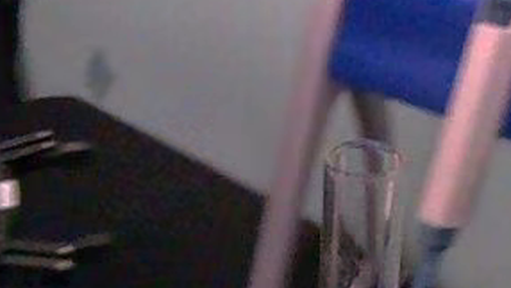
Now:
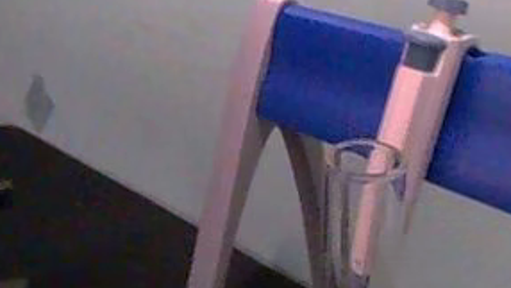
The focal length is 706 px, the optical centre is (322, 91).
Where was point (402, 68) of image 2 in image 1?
[476, 27]
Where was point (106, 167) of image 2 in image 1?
[166, 135]
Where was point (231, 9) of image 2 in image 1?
out of view
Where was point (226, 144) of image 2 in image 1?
[297, 105]
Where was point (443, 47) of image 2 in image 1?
out of view
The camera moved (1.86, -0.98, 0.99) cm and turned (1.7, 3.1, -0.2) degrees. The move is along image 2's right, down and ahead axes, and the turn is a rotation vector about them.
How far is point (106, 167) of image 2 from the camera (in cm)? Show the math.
In image 1: (166, 135)
Lens distortion: small
Without the rotation = (166, 135) rotated by (-1.7, -3.1, 0.2) degrees = (125, 156)
Disparity in x = 125 - 106 = 19 px
Pixels from centre = 125 - 322 = -197 px
Depth = (focal length × move right - pixels from centre × move ahead) / disparity = (706 × 1.86 - (-197) × 0.99) / 19 = (1313.16 - (-195.03)) / 19 = 1508.19 / 19 = 79.4 cm
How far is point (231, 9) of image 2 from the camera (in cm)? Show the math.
In image 1: out of view, so can't triangulate
Depth ≈ 59.0 cm
